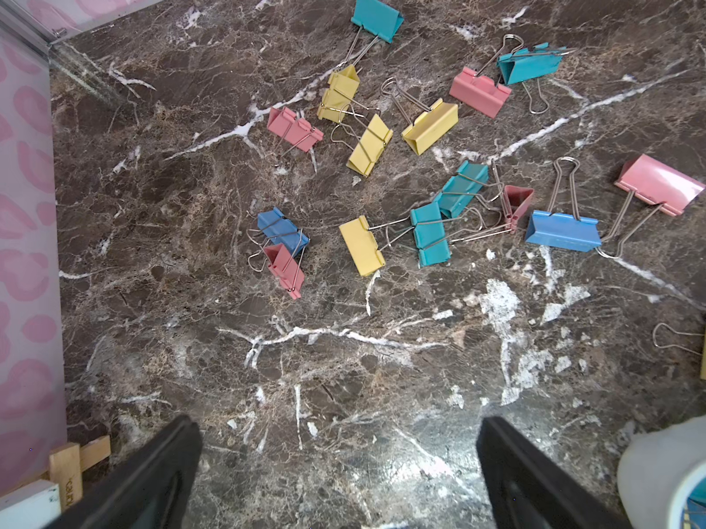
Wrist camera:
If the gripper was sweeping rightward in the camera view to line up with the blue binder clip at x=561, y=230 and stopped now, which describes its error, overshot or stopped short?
stopped short
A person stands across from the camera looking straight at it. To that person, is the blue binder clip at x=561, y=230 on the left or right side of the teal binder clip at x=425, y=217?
left
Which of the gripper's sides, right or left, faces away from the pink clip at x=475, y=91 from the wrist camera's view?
left
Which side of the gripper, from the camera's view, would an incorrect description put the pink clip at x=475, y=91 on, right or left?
left
